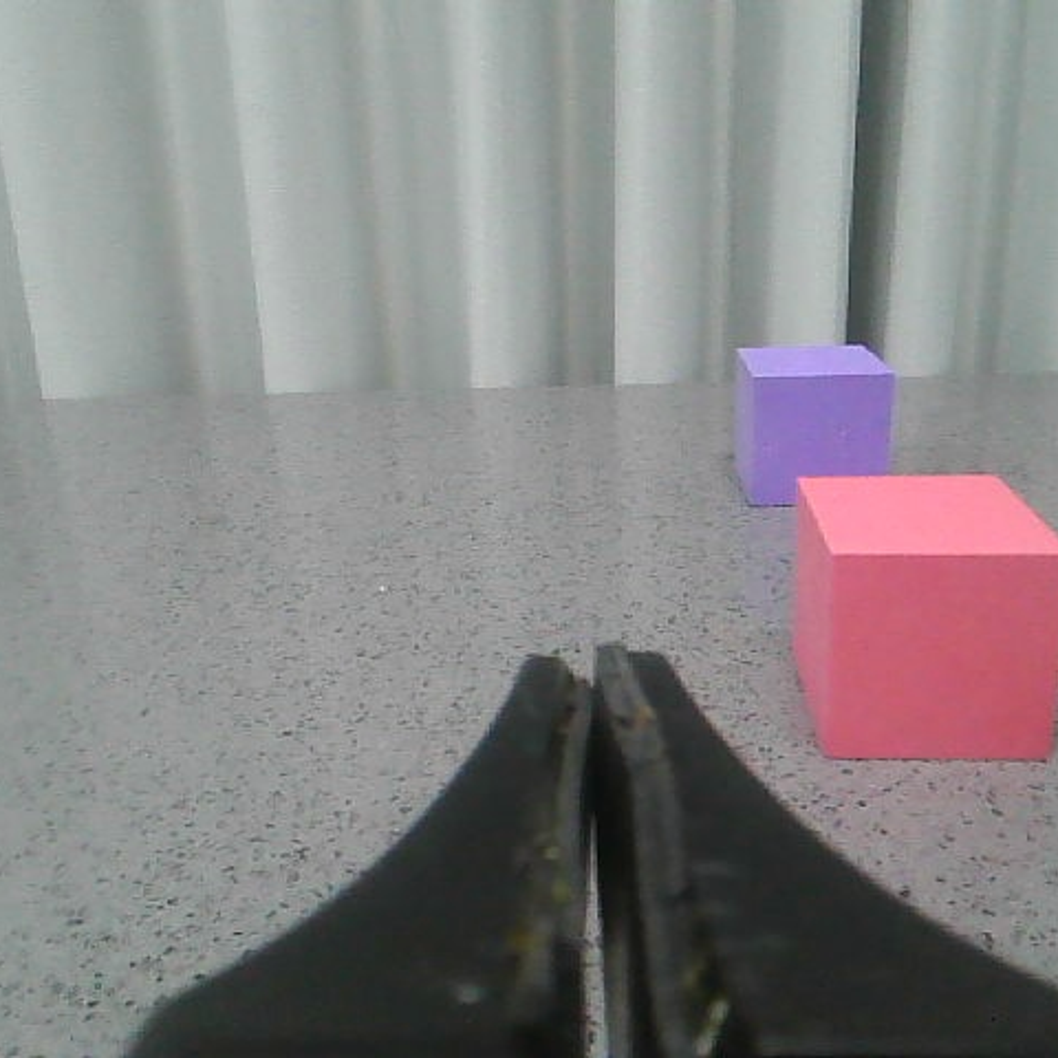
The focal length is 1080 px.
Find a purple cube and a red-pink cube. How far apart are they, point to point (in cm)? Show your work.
Purple cube: pixel (814, 406), depth: about 46.8 cm
Red-pink cube: pixel (931, 578), depth: about 27.7 cm
Gap in the image plane: about 5.8 cm
Depth gap = 46.8 - 27.7 = 19.1 cm
Straight-line distance = sqrt(gap in the image plane^2 + depth gap^2) = sqrt(5.8^2 + 19.1^2) = 20.0 cm
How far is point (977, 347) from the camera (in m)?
0.73
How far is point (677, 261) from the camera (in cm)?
69.0
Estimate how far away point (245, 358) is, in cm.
72.2
